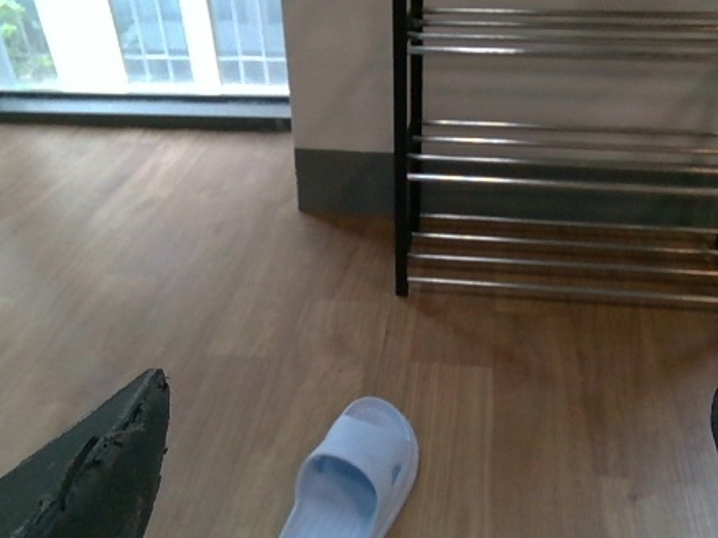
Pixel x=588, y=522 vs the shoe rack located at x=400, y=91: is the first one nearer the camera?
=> yes
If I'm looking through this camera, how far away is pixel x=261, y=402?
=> 31.5 inches or so.
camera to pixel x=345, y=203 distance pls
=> Approximately 46.1 inches.
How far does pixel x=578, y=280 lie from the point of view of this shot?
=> I'd estimate 38.4 inches.
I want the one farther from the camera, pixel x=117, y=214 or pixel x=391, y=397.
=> pixel x=117, y=214
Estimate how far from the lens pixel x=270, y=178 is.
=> It's about 50.5 inches away.
